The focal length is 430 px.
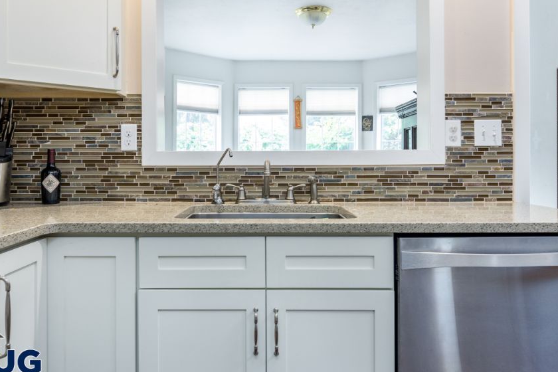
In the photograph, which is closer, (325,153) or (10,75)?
(10,75)

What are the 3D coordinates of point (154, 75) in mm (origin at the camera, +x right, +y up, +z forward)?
(-543, 482, 1877)

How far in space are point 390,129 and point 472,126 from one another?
197 inches

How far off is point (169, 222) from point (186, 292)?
0.71ft

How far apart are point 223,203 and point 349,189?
56 centimetres

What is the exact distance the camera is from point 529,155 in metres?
1.89

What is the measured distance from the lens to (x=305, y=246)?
130 cm

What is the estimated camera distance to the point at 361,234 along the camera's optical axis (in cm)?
130

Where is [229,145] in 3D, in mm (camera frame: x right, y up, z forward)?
(-807, 666, 7033)

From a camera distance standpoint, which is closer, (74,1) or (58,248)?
(58,248)

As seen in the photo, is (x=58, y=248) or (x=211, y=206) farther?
(x=211, y=206)

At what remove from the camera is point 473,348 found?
1.27 meters

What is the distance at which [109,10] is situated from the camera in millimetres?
1727

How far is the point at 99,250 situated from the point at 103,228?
0.08m

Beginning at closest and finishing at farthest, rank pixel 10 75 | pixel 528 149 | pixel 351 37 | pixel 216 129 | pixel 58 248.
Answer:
pixel 58 248 < pixel 10 75 < pixel 528 149 < pixel 351 37 < pixel 216 129

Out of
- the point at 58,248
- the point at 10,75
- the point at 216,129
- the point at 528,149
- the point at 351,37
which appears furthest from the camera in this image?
the point at 216,129

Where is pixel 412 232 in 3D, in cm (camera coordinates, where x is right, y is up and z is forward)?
(40, -14, 128)

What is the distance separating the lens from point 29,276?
1.21 m

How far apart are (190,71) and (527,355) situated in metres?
5.90

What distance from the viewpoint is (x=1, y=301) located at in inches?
43.2

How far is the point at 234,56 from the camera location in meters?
6.63

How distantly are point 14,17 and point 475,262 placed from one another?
1.74m

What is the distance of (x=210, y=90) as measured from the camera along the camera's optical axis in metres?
6.66
